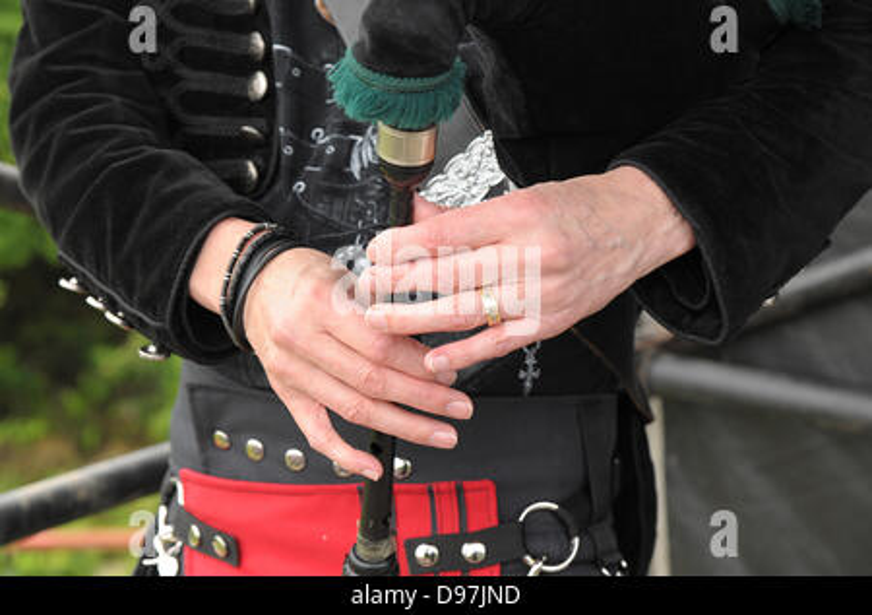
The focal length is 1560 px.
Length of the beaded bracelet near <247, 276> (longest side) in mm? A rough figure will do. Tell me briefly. About 78 mm, I think.
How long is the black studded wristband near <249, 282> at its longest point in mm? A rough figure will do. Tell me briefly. Around 76 mm long.
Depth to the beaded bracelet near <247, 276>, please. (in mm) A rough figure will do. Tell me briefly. Depth: 1063 mm.
